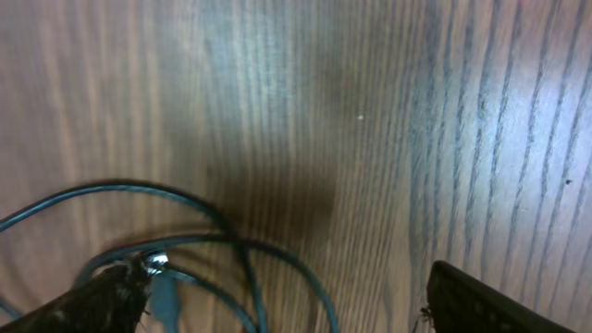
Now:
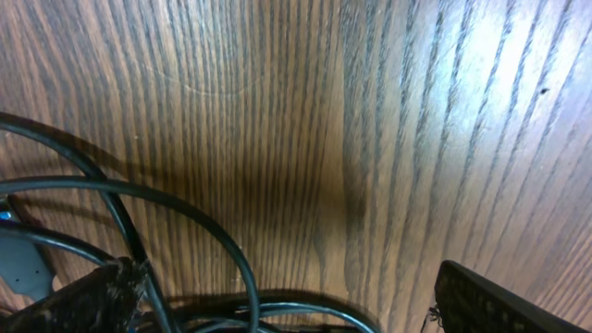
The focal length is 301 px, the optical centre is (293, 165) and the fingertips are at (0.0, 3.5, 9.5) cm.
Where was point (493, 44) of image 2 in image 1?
[521, 149]
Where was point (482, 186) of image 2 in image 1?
[526, 255]
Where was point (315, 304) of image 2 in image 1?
out of view
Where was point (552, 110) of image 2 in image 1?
[578, 196]
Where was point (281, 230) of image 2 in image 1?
[357, 284]
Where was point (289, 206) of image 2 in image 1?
[365, 263]
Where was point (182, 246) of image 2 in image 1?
[277, 292]
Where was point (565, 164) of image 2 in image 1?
out of view
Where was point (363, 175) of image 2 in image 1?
[424, 242]
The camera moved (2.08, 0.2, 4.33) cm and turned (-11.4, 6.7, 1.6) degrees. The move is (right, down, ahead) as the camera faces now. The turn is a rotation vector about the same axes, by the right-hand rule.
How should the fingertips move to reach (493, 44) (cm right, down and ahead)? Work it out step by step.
Match in image 1: (521, 149)
Lens distortion: small
Corrected for the turn = (521, 149) rotated by (11.4, -6.7, -1.6) degrees = (475, 85)
Shift in y = 85 - 44 = 41 px
Pixels from centre = 85 - 165 = -80 px
Depth = (focal length * move down - pixels from centre * move ahead) / shift = (301 * 0.2 - (-80) * 4.33) / 41 = (60.2 - (-346.4)) / 41 = 406.6 / 41 = 9.9 cm
Right of the camera = (x - centre x) * depth / focal length = (493 - 293) * 9.9 / 301 = 6.6 cm
Down from the camera = (y - centre y) * depth / focal length = (44 - 165) * 9.9 / 301 = -4.0 cm
From the fingertips = (right, down, depth) - fingertips = (6.6, -4.0, 9.9) - (0.0, 3.5, 9.5) = (6.6, -7.5, 0.4) cm
Between the fingers? no
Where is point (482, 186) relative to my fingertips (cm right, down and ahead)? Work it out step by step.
Match in image 1: (526, 255)
Lens distortion: small, but the parallax is too slight for a reliable depth
Depth by eye ≈ 11.9 cm
Right of the camera = (x - centre x) * depth / focal length = (482 - 293) * 11.9 / 301 = 7.5 cm
Down from the camera = (y - centre y) * depth / focal length = (186 - 165) * 11.9 / 301 = 0.8 cm
From the fingertips = (right, down, depth) - fingertips = (7.5, 0.8, 11.9) - (0.0, 3.5, 9.5) = (7.5, -2.7, 2.4) cm
Between the fingers? no
